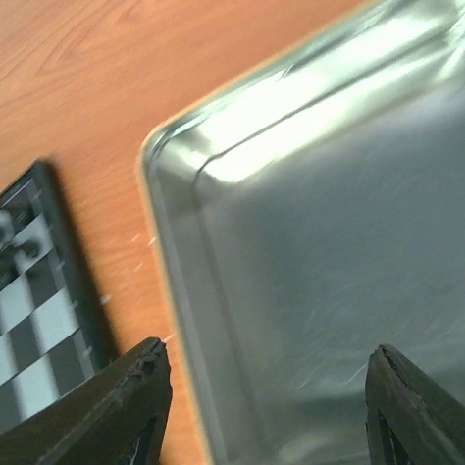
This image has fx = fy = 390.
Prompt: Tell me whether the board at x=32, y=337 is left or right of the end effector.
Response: Left

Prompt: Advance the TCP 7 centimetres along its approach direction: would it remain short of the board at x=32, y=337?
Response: Yes

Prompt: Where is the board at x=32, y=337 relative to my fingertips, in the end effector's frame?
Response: Left: 16.6 centimetres, down: 11.7 centimetres and forward: 12.7 centimetres

